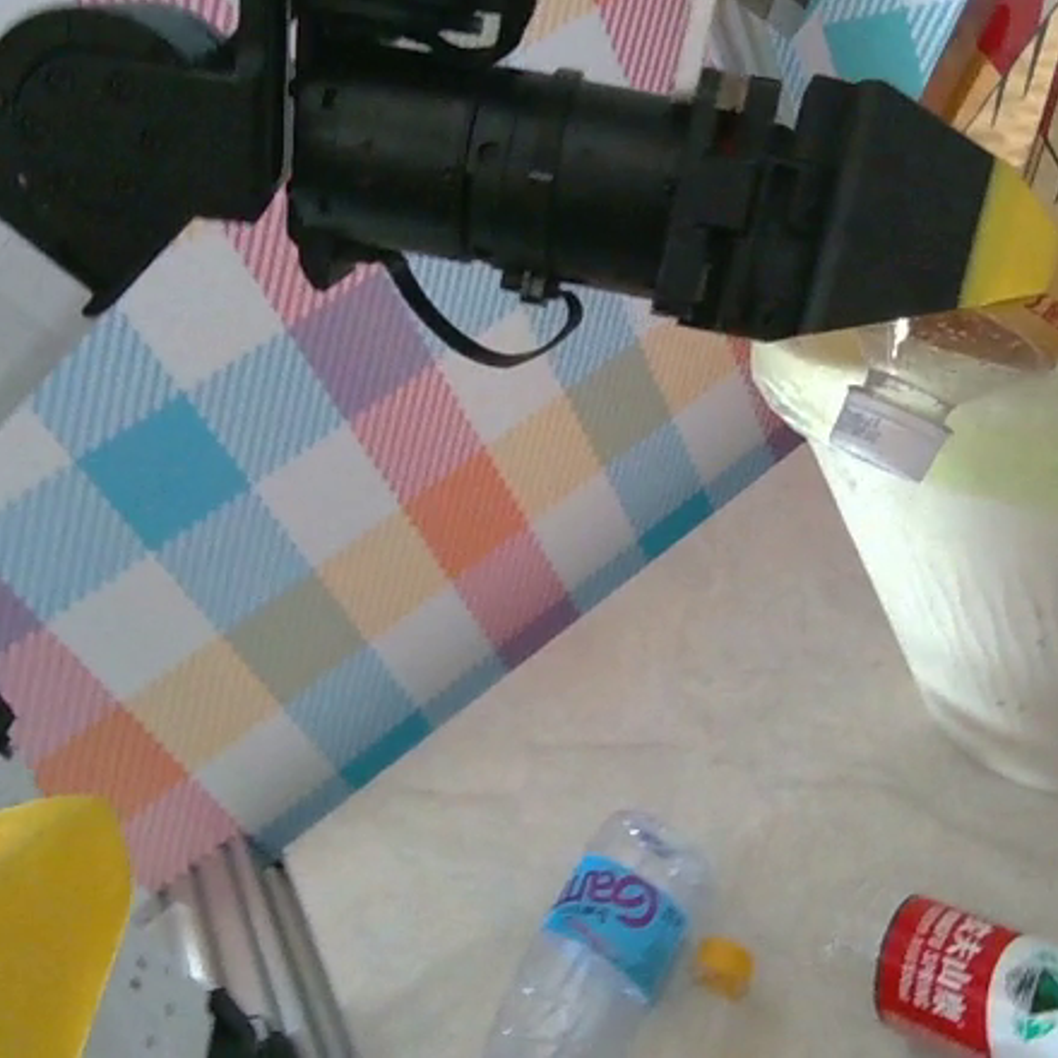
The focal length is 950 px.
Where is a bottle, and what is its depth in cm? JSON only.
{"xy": [616, 936], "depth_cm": 49.9}
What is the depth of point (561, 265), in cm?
26.2
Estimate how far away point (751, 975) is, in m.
0.517
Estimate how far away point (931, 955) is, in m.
0.424
